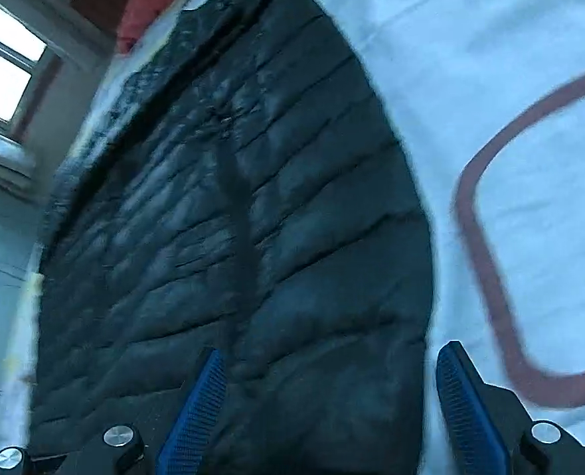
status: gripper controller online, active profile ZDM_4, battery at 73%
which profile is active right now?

the active profile is ZDM_4.

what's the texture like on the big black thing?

it's quilted into puffy horizontal sections with stitched seams.

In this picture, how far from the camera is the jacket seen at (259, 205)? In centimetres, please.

In camera coordinates, the jacket seen at (259, 205) has a depth of 19.3 cm.

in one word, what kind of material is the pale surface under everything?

fabric

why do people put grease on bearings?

grease cuts down friction and wear so the bearing turns smoothly and lasts longer.

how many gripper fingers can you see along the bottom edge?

two fingers

